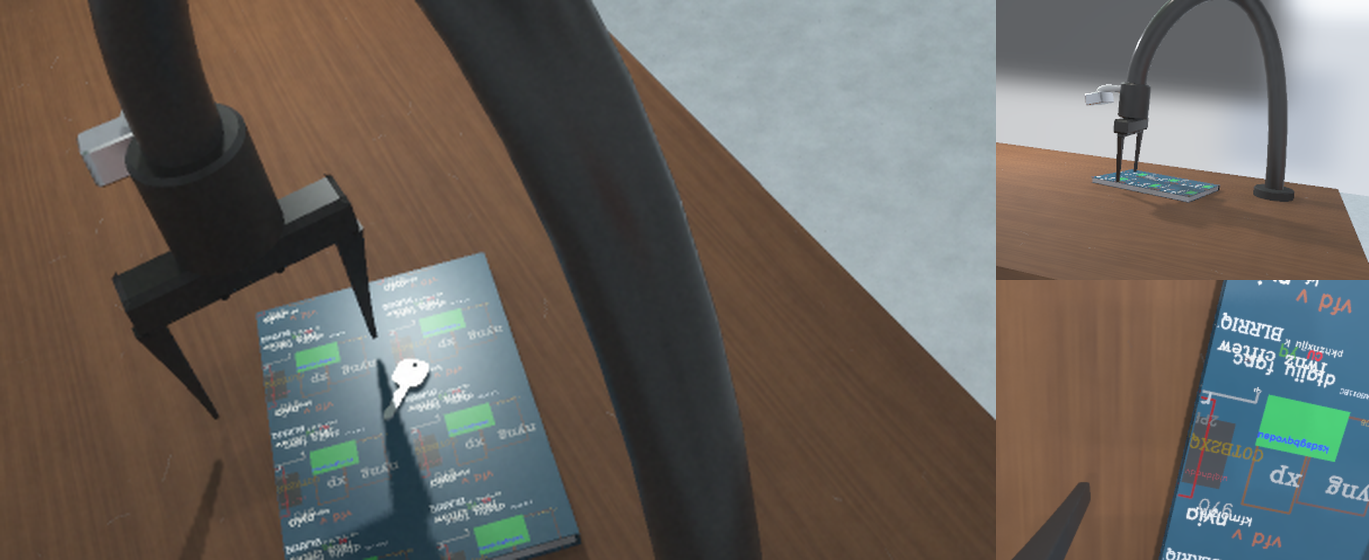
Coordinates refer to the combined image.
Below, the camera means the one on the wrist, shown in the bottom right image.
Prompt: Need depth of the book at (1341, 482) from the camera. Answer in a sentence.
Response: It's 17.0 cm away.

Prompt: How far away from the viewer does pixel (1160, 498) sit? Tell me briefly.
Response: About 18.3 cm.

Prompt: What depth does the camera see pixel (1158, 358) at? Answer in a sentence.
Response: I'd say 17.0 cm.

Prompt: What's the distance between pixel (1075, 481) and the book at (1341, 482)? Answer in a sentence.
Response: It's about 9.6 cm.

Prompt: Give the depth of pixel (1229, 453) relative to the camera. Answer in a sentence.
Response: I'd say 16.7 cm.

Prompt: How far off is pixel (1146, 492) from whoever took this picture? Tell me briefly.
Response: Roughly 18.3 cm from the viewpoint.

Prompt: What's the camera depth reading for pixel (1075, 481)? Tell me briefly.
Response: Approximately 18.1 cm.

